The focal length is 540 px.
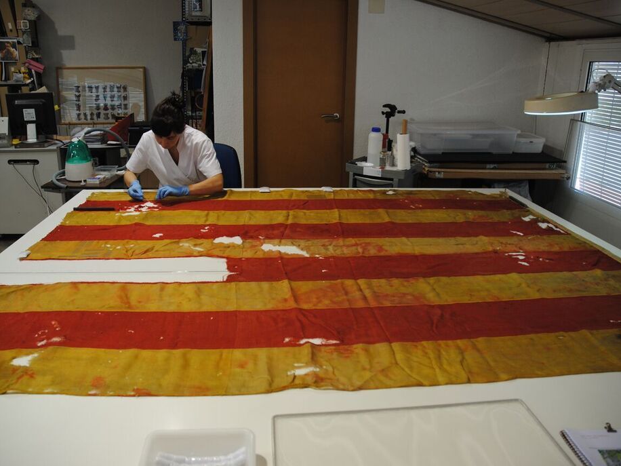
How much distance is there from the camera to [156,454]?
3.28ft

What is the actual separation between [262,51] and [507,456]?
3.56m

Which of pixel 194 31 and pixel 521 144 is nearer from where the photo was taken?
pixel 521 144

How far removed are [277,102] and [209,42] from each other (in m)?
1.25

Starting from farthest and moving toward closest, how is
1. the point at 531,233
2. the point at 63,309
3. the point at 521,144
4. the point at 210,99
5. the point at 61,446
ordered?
the point at 210,99, the point at 521,144, the point at 531,233, the point at 63,309, the point at 61,446

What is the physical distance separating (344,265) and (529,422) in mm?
868

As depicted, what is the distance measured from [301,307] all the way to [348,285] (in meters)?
0.22

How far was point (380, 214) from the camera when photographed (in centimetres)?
244

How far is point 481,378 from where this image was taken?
1303mm

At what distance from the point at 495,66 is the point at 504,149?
769 millimetres

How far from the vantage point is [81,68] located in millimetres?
5472

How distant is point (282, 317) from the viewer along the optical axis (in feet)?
5.06

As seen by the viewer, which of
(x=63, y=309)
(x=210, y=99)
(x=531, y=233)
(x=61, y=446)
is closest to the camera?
(x=61, y=446)

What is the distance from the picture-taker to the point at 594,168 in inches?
136

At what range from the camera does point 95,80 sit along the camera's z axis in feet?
18.1

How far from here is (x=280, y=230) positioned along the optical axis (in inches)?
87.4

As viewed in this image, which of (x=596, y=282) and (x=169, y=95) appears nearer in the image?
(x=596, y=282)

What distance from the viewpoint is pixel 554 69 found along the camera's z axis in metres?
3.96

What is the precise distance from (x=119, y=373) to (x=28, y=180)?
350 cm

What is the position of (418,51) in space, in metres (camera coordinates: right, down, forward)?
(0.82, -1.38, 4.08)

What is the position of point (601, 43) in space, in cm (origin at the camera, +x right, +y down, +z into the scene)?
(179, -116, 333)

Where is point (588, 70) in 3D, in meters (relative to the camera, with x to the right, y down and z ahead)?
(1.79, -1.05, 3.49)

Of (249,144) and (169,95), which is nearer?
(249,144)
